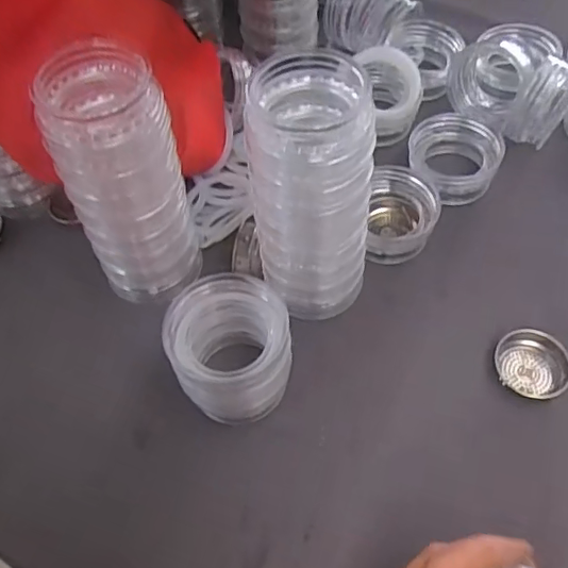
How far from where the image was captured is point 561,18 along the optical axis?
0.58 metres

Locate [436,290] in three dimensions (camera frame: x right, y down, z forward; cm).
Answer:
(10.6, 0.5, 41.4)

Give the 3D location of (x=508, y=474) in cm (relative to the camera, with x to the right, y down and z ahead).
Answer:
(13.3, 11.3, 35.3)

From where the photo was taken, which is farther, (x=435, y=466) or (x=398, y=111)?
(x=398, y=111)

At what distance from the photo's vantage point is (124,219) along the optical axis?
37.1 cm

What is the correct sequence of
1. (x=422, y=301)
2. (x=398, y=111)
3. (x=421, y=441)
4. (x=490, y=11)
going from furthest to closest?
1. (x=490, y=11)
2. (x=398, y=111)
3. (x=422, y=301)
4. (x=421, y=441)

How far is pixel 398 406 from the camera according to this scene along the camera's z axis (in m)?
0.37

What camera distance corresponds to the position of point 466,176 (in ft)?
1.51

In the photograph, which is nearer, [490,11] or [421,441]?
[421,441]

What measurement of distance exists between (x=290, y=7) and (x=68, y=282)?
29.2cm

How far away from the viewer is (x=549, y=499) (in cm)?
34.6

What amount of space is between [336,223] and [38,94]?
0.572 feet

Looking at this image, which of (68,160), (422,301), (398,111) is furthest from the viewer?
(398,111)

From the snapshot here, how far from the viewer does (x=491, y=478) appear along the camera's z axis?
35.2 centimetres

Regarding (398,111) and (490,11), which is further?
(490,11)

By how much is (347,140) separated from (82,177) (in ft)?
0.49

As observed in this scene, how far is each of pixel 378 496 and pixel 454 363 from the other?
9.6 cm

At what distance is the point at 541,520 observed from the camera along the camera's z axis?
0.34 metres

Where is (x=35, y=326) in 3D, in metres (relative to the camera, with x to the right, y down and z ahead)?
(-0.184, 0.031, 0.442)

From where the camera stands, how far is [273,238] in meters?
0.37

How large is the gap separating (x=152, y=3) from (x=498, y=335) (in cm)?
35.0

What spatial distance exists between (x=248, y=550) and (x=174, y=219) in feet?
0.66

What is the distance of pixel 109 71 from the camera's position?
0.33 meters
